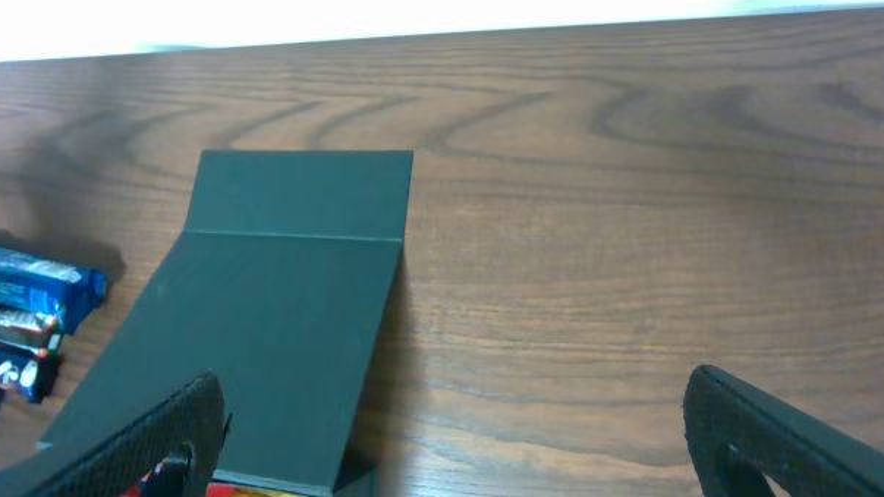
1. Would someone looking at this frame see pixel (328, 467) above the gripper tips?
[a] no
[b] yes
a
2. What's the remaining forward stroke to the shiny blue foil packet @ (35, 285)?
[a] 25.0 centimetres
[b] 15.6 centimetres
a
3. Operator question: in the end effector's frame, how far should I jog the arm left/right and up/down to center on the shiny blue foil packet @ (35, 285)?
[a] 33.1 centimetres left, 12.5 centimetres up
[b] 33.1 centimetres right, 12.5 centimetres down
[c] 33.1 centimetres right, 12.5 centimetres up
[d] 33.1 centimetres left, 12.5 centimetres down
d
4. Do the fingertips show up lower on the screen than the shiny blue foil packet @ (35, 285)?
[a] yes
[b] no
a
